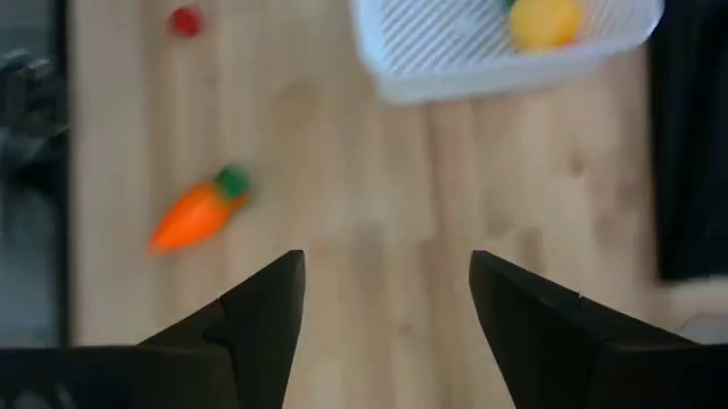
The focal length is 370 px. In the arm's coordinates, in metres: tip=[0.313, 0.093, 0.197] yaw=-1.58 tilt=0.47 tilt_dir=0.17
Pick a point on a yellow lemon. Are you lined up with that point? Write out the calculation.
Yellow lemon: at (547, 21)
Going straight down, the gripper lands at: (396, 250)
Offset right in the picture ≈ 0.123 m
Offset up in the picture ≈ 0.186 m
Picture right, in the arm's axes = (cos(yaw), sin(yaw)) = (cos(-1.58), sin(-1.58)) = (-0.009, -1.000)
Picture up, in the arm's axes = (-sin(yaw), cos(yaw)) = (1.000, -0.009)
Move = offset right · picture right + offset up · picture up = 0.123 · (-0.009, -1.000) + 0.186 · (1.000, -0.009) = (0.185, -0.125) m
New position = tip + move = (0.313, 0.093) + (0.185, -0.125) = (0.498, -0.032) m
Length of the move = √(0.185² + (-0.125)²) = 0.223 m
Lined up (within 0.02 m)? 0.223 ≥ 0.02, so no
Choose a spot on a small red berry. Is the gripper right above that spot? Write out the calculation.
Small red berry: at (185, 18)
Going straight down, the gripper lands at: (396, 250)
Offset right in the picture ≈ -0.188 m
Offset up in the picture ≈ 0.205 m
Picture right, in the arm's axes = (cos(yaw), sin(yaw)) = (cos(-1.58), sin(-1.58)) = (-0.009, -1.000)
Picture up, in the arm's axes = (-sin(yaw), cos(yaw)) = (1.000, -0.009)
Move = offset right · picture right + offset up · picture up = -0.188 · (-0.009, -1.000) + 0.205 · (1.000, -0.009) = (0.207, 0.186) m
New position = tip + move = (0.313, 0.093) + (0.207, 0.186) = (0.520, 0.279) m
Length of the move = √(0.207² + 0.186²) = 0.278 m
Lined up (within 0.02 m)? 0.278 ≥ 0.02, so no
